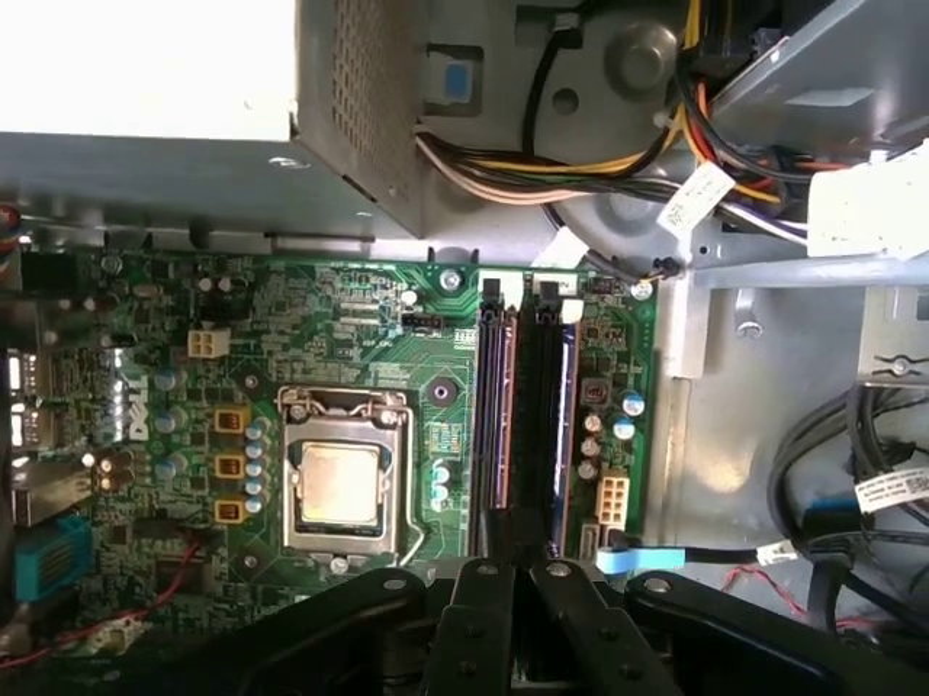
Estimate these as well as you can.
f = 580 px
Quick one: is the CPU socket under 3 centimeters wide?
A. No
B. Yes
A
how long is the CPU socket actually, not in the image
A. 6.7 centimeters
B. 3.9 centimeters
A
